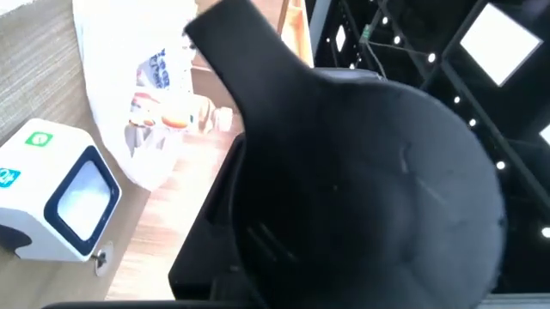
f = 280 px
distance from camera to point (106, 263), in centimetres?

51.1 centimetres

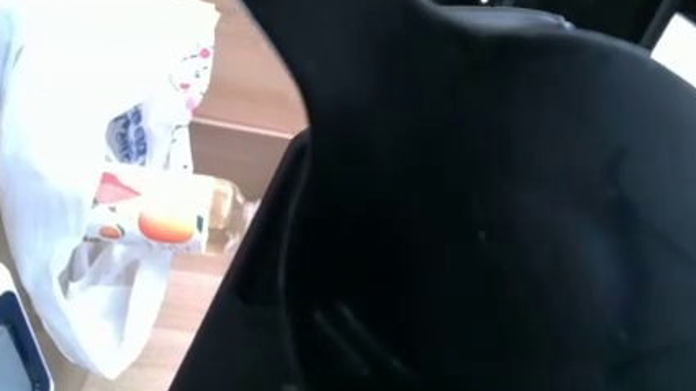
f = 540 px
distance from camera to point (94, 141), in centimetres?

32.1 centimetres

